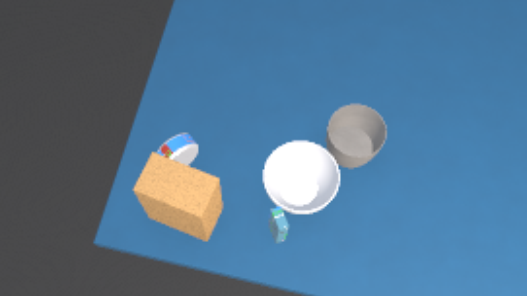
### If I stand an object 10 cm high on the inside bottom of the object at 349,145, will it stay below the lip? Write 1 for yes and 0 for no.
0

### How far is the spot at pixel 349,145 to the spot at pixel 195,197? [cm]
37

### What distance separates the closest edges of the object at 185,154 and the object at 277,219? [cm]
20

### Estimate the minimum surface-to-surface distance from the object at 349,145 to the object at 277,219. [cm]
16

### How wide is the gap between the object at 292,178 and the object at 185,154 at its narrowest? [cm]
14

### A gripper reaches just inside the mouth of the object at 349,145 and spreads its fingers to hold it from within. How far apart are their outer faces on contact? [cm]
11

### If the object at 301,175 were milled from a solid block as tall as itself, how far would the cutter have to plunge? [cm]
6

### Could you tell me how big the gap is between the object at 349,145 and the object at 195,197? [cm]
23

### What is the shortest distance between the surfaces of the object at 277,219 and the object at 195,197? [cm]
9

